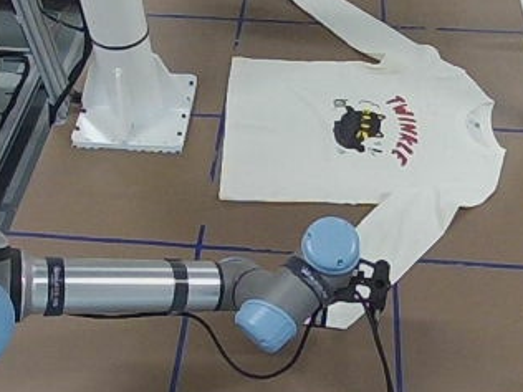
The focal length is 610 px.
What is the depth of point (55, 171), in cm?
138.0
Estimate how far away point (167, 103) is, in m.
1.450
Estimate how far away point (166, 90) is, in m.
1.415
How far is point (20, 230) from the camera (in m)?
1.276
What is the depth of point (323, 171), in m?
1.377
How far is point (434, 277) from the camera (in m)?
1.217
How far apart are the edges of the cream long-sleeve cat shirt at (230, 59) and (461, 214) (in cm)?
73.8
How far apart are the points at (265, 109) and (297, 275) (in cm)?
80.6
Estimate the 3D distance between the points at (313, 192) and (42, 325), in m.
0.618
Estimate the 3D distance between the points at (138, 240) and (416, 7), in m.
1.100
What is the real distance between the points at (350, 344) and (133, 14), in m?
0.791
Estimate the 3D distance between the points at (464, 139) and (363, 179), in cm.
28.0
